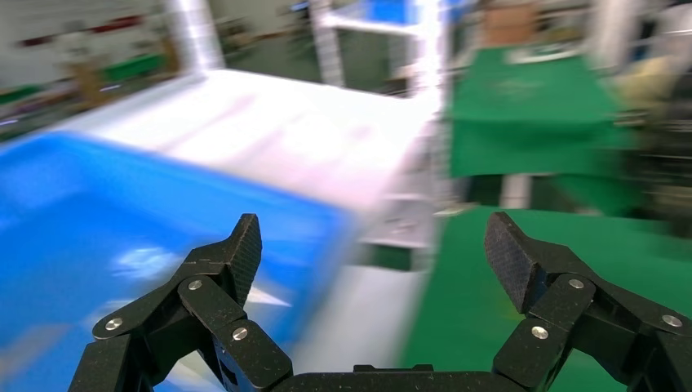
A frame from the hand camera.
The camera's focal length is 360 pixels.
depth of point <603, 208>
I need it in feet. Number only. 5.3
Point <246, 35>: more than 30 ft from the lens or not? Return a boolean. false
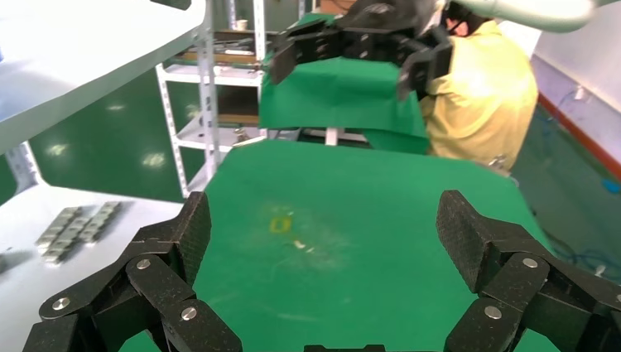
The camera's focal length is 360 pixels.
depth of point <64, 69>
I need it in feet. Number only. 1.3
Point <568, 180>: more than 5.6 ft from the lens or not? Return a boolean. true
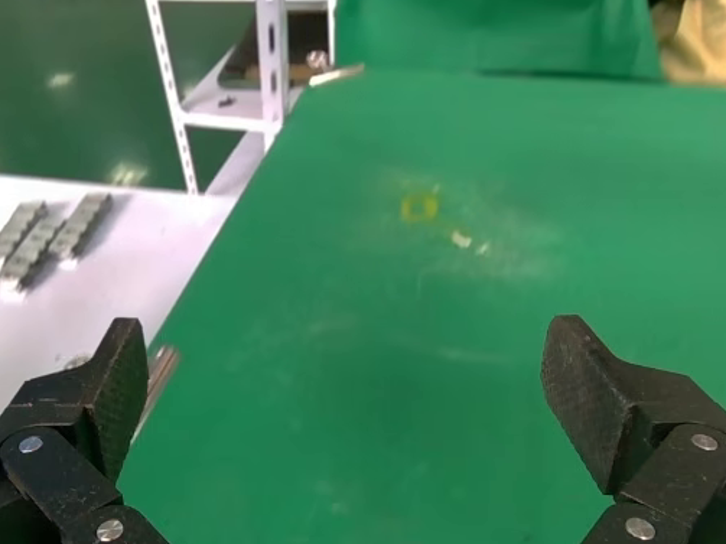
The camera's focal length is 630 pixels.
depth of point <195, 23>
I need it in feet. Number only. 10.4
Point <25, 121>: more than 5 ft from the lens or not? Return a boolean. true
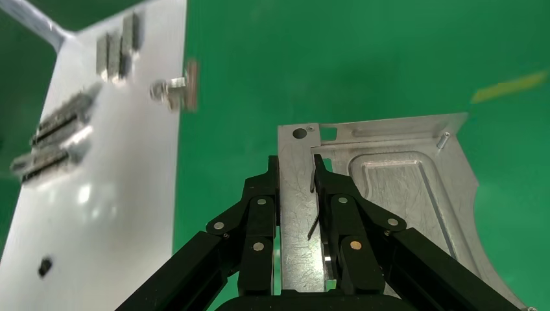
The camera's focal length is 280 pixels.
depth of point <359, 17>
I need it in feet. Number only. 1.1
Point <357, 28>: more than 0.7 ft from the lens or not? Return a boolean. true
